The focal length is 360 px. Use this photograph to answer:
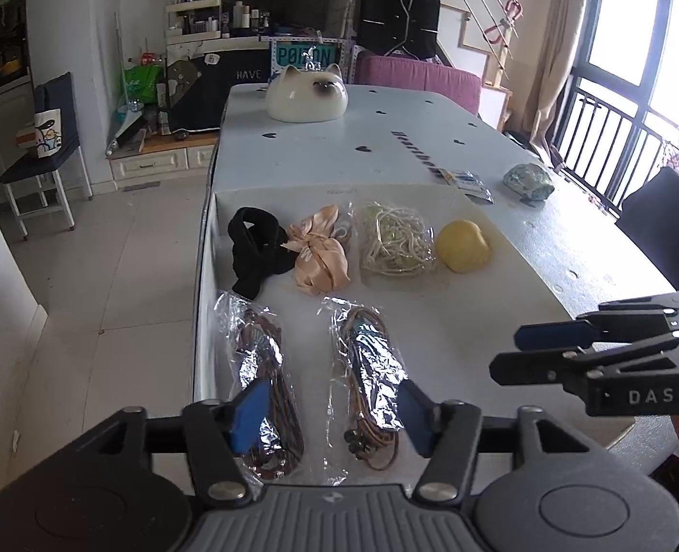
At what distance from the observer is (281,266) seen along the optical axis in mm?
308

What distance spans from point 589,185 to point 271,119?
279.1cm

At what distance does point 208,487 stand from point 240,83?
84.43 inches

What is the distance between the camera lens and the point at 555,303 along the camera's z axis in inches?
10.22

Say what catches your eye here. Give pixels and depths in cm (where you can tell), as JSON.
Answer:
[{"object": "white tray", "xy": [429, 328], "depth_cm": 28.6}, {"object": "black fabric band", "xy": [256, 248]}, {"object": "small foil packet", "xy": [470, 184], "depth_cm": 51.4}, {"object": "green-patterned pouch", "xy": [528, 181], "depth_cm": 53.1}, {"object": "peach satin bow", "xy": [319, 253], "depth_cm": 29.0}, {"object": "dark chair", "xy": [674, 227]}]

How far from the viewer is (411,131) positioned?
71.2 cm

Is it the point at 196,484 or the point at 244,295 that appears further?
the point at 244,295

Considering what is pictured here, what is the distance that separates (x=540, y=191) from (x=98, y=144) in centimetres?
218.6

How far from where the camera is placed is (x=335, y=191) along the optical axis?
14.46 inches

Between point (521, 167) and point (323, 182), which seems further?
point (521, 167)

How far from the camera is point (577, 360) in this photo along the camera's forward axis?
0.133 metres

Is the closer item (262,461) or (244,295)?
(262,461)

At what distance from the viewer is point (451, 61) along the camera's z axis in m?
1.865

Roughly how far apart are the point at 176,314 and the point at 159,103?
56.53 inches

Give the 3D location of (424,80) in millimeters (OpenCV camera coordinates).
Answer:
(478, -1108, 1766)

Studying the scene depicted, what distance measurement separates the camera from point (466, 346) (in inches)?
10.83

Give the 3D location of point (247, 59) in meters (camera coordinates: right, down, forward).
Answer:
(-0.502, -1.224, 1.696)

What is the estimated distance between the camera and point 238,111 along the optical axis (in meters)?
0.734
